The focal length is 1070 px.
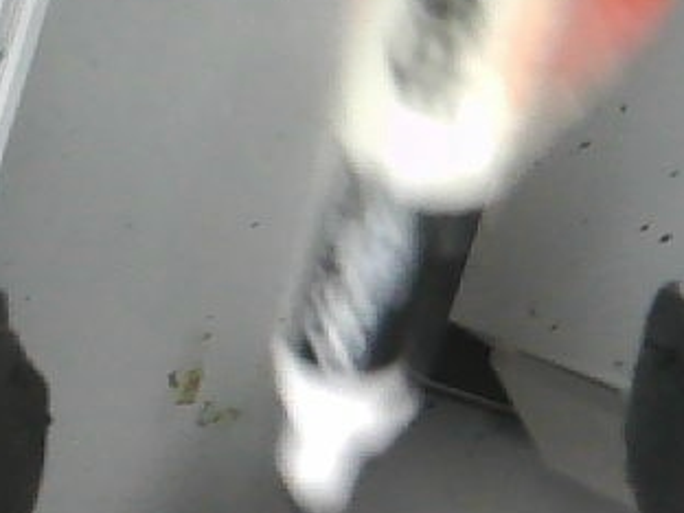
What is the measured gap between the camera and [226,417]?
1054 mm

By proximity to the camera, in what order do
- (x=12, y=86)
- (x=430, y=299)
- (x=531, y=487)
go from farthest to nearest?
(x=531, y=487) > (x=12, y=86) > (x=430, y=299)

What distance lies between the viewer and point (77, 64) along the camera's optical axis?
1006mm

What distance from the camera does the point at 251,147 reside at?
3.363 ft

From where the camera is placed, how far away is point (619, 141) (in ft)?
2.373

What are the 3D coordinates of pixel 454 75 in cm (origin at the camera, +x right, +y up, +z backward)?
(0.7, 1.2, -7.0)

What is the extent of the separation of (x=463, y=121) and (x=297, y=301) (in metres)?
0.028

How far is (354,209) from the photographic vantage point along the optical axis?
0.269 feet

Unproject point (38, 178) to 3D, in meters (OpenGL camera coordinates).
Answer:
(-0.286, 0.074, -1.014)

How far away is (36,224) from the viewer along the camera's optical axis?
1019 millimetres

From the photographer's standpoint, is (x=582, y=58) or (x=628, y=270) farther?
(x=628, y=270)

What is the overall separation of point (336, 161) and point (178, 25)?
965 millimetres

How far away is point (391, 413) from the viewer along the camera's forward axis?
98 mm

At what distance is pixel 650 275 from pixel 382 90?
612mm

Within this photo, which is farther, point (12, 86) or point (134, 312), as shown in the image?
point (134, 312)

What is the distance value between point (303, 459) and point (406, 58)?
47 mm

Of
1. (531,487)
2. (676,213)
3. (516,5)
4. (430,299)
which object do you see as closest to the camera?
(516,5)

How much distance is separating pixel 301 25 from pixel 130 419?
1.344 ft

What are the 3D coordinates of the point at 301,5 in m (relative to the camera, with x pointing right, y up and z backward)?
(-0.039, 0.240, -1.012)

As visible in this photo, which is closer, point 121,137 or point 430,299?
point 430,299

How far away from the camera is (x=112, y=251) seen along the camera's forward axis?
102.9 cm

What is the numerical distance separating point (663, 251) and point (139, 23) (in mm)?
568

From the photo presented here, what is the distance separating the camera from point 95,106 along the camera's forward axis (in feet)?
3.319
